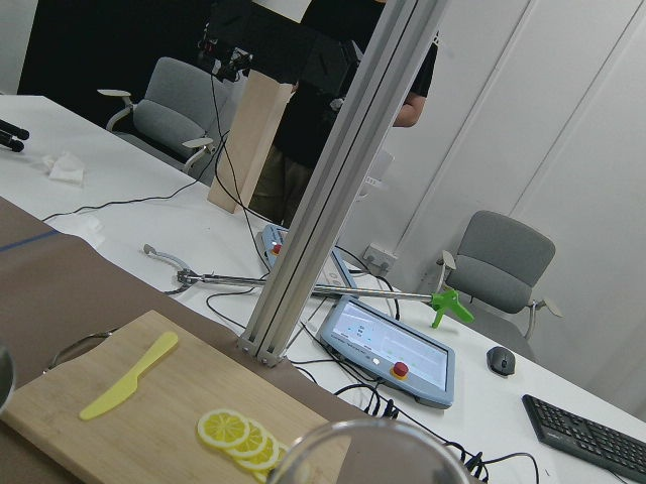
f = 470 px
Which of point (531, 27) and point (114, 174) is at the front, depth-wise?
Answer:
point (114, 174)
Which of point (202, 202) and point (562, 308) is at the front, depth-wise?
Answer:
point (202, 202)
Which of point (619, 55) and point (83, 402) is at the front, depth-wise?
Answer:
point (83, 402)
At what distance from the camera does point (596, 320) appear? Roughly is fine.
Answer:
8 ft
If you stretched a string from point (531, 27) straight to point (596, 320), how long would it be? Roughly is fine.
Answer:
5 ft
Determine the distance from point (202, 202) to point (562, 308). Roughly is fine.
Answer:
7 ft
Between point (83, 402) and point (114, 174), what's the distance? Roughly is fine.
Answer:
3 ft
